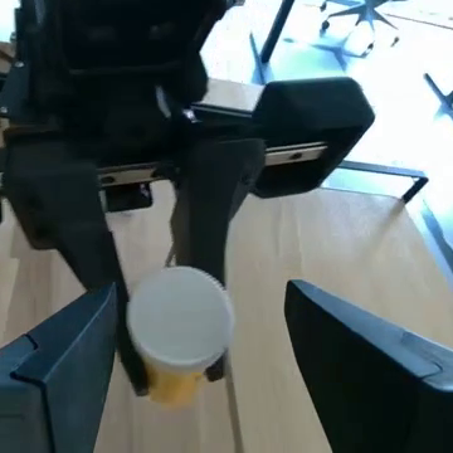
The estimated width of the pale ribbed cap at (179, 306) is 3 cm.
